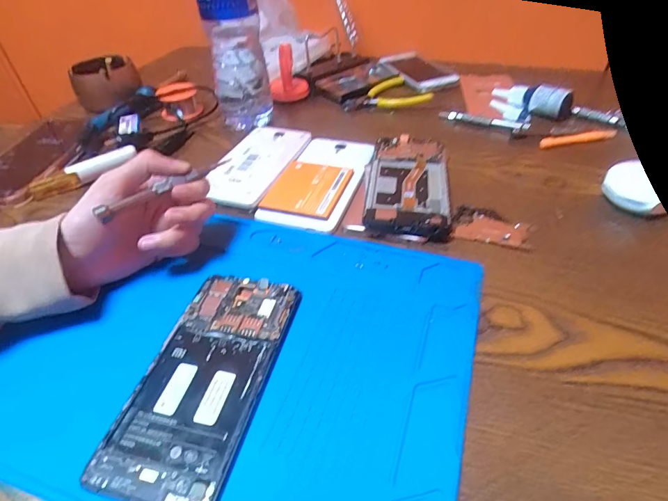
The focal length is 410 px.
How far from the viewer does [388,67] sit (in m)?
0.623

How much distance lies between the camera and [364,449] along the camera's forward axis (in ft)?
0.705

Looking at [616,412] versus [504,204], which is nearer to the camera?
[616,412]

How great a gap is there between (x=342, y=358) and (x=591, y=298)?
0.179m

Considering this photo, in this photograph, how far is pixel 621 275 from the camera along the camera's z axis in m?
0.300

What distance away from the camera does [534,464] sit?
208 millimetres

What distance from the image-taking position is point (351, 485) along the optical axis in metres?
0.203

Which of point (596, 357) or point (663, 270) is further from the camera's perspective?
point (663, 270)

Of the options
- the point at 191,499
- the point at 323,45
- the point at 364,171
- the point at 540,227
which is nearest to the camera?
the point at 191,499

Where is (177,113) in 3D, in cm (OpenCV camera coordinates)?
(-20.3, -17.9, 53.2)

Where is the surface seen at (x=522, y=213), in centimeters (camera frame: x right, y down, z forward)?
(16.4, -3.2, 35.6)

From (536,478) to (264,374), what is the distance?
15.4cm

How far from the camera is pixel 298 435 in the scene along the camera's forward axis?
22.1cm

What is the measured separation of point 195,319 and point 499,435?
0.197 meters

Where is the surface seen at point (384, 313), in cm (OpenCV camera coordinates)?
(3.5, 4.3, 28.0)

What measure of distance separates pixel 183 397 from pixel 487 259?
0.764 feet

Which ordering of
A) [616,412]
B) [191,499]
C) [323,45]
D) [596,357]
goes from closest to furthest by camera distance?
[191,499] < [616,412] < [596,357] < [323,45]

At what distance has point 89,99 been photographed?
614 mm

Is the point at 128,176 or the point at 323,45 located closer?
the point at 128,176

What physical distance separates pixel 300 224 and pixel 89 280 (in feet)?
0.537

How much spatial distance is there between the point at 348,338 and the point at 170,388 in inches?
4.36

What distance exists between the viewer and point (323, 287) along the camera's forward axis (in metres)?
0.303

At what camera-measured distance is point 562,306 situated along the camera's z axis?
278mm
